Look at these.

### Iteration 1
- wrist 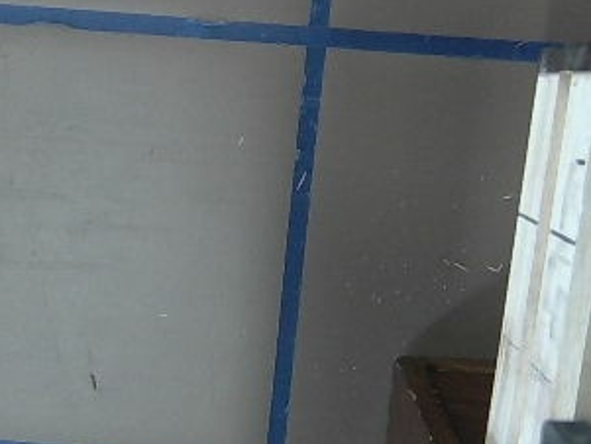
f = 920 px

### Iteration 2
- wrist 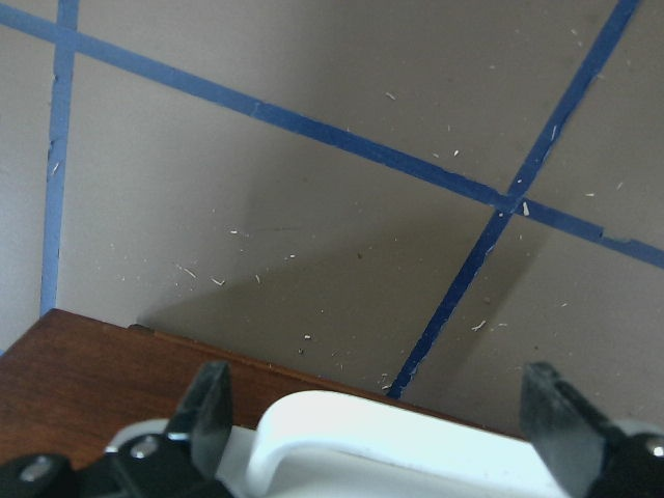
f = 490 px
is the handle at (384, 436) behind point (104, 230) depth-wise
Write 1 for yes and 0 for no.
0

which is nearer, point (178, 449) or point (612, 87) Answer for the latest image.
Point (178, 449).


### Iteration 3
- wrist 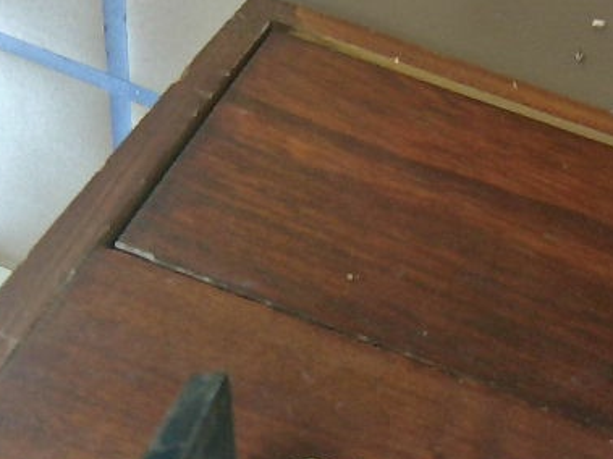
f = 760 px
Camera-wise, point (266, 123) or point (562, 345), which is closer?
Point (562, 345).

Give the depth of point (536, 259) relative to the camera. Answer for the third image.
~20.0 centimetres.

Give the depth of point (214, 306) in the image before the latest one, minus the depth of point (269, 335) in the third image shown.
12.9 centimetres.

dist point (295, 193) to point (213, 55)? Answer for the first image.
~8.2 centimetres.

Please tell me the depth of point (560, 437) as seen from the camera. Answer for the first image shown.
~13.9 centimetres.

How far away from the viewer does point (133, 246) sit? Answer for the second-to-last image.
~29.3 centimetres.

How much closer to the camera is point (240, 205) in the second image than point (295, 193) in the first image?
20.3 centimetres.

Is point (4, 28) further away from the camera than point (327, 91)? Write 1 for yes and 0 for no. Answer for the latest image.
1

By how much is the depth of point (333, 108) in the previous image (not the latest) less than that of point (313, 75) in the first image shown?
22.0 centimetres.

